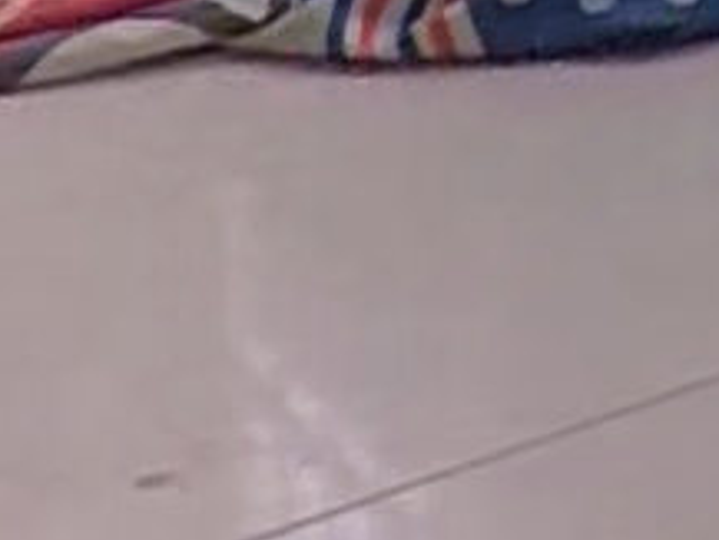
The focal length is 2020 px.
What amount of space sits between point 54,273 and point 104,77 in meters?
0.226

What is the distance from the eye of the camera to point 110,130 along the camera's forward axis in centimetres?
101.5

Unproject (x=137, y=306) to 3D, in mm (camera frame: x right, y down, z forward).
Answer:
(-89, 15, 808)

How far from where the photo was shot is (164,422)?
2.538 ft

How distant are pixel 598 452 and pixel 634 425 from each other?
24mm

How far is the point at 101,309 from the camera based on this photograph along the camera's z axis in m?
0.806

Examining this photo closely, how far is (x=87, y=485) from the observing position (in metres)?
0.757

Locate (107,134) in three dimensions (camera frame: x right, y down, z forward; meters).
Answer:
(-0.126, -0.069, 1.012)

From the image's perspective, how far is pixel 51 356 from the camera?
792mm

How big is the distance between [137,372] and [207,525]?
76mm

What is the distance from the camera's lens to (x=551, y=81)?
42.09 inches

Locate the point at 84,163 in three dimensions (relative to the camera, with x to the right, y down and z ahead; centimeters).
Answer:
(-13.1, -5.1, 95.7)

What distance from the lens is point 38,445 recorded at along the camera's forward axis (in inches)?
30.39

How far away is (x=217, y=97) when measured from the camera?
1.031 m

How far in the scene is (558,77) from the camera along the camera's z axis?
1068 millimetres
